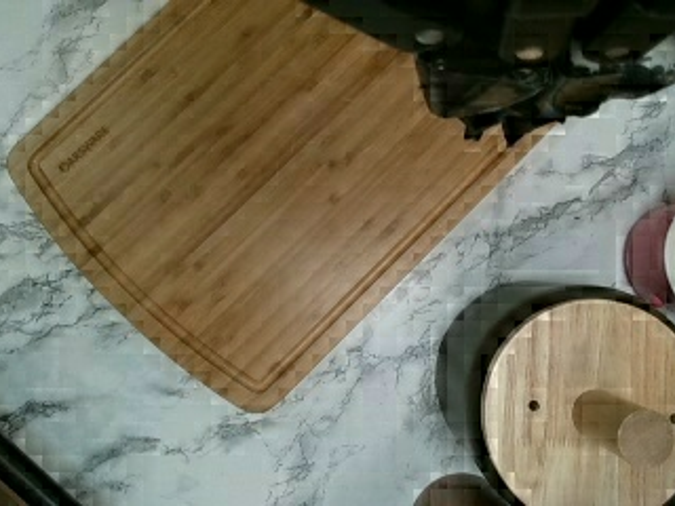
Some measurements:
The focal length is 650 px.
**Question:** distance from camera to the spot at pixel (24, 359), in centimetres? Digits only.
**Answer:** 54.6

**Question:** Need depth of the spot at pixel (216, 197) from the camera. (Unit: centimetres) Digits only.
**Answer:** 53.7

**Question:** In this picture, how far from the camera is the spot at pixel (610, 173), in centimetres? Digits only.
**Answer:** 55.7

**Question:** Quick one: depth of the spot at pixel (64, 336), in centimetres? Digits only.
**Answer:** 54.7

